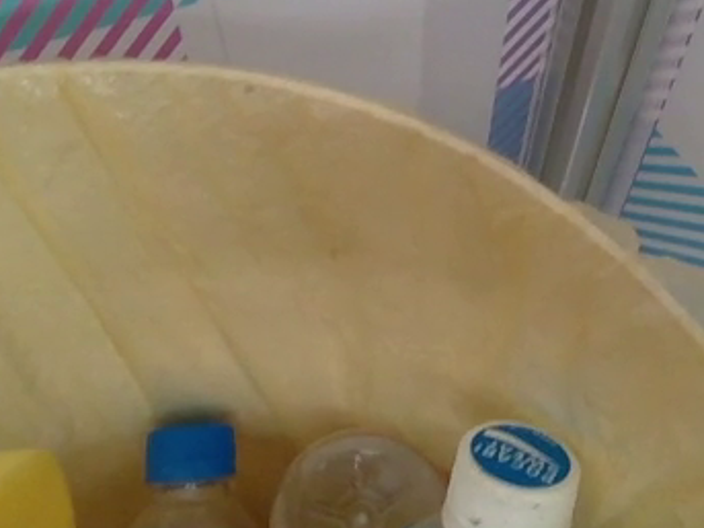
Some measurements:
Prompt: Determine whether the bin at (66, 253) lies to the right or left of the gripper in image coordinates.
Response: Left.

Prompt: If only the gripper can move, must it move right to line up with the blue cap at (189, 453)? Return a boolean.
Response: False

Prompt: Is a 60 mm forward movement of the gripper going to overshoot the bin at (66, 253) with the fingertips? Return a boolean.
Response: False

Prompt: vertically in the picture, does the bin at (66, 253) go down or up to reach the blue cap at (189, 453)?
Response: Down.

